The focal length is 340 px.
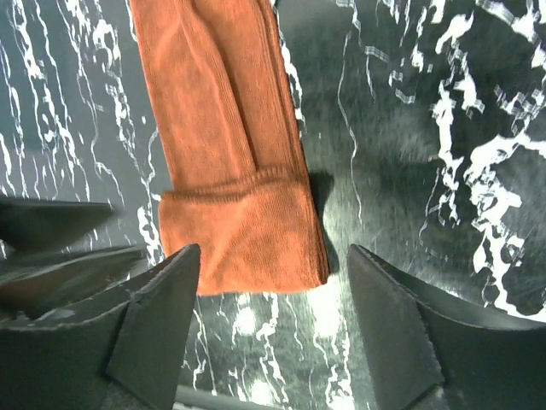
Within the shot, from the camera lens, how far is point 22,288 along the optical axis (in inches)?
7.21

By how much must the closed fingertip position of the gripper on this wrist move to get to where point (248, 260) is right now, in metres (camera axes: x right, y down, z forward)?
(-0.020, 0.022, 0.118)

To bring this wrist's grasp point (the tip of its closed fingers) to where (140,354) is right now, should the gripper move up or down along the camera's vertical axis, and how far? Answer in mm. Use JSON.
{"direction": "down", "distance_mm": 18}

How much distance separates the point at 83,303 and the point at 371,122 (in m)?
0.206

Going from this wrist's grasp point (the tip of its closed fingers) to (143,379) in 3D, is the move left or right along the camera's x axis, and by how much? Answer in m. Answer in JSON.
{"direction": "left", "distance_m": 0.033}

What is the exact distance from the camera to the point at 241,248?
0.872ft

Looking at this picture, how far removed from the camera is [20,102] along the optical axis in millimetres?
417

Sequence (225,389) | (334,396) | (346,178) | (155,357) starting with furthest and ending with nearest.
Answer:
1. (225,389)
2. (334,396)
3. (346,178)
4. (155,357)

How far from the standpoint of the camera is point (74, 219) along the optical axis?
0.859ft

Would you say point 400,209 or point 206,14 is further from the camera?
point 206,14

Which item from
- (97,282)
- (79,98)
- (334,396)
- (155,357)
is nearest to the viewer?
(155,357)

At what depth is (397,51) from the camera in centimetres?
21.8

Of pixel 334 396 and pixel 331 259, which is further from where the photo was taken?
pixel 334 396

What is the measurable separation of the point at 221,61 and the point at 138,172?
152mm

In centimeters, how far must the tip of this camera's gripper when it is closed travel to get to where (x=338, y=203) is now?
11.7

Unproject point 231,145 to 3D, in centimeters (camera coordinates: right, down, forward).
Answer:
(-3.6, -5.1, 26.9)

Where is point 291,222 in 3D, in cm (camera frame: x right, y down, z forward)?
(1.1, 1.0, 25.2)

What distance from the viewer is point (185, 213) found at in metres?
0.309

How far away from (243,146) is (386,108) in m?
0.109

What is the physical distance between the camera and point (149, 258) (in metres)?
0.357

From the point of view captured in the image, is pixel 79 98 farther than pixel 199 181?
Yes

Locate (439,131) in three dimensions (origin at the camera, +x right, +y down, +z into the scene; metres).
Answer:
(0.105, -0.050, 0.214)

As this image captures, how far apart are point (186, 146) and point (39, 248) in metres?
0.141

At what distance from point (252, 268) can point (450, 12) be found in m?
0.219

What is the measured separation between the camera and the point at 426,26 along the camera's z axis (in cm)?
20.8

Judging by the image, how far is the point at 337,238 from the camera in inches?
10.17

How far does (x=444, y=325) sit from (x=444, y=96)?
0.617 feet
